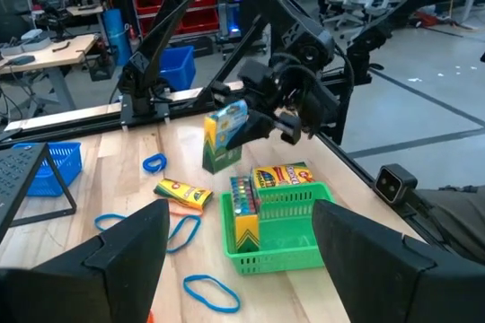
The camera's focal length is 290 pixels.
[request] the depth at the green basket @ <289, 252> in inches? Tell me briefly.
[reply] Somewhere near 13.4 in.
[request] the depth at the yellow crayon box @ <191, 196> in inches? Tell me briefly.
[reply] Somewhere near 19.0 in.
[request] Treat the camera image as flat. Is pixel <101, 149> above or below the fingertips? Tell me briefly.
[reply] In the camera image, pixel <101, 149> is above the fingertips.
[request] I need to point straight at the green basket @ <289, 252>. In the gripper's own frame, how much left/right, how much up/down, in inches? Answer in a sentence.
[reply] Move 2.9 in right and 6.3 in down.
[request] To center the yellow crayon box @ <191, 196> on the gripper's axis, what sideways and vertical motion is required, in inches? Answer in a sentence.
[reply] Move 2.1 in left and 6.3 in down.
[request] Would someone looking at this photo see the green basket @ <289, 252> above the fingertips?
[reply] No.
